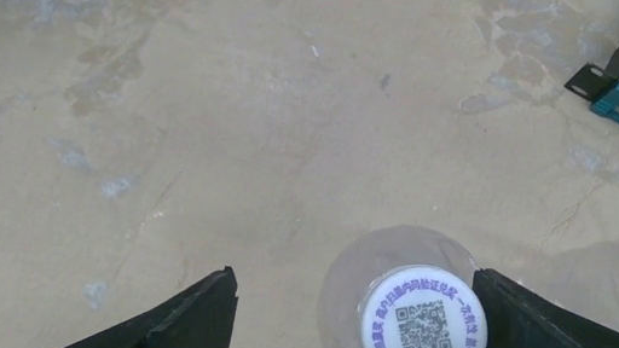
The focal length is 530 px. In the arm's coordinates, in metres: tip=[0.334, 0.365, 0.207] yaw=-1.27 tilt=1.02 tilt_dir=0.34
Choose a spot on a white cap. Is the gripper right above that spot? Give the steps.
White cap: pixel (422, 317)
Spot straight below the gripper: (374, 303)
Offset right in the image ≈ 0.018 m
Offset up in the image ≈ -0.008 m
Image right, in the arm's axes = (cos(yaw), sin(yaw)) = (cos(-1.27), sin(-1.27)) = (0.296, -0.955)
Image up, in the arm's axes = (-sin(yaw), cos(yaw)) = (0.955, 0.296)
Move = offset right × image right + offset up × image up = 0.018 × (0.296, -0.955) + (-0.008) × (0.955, 0.296) = (-0.002, -0.020) m
New position = tip + move = (0.334, 0.365) + (-0.002, -0.020) = (0.332, 0.345) m
Length of the move = √((-0.002)² + (-0.020)²) = 0.02010 m
Lined up (within 0.02 m)? 0.02010 ≥ 0.02, so no
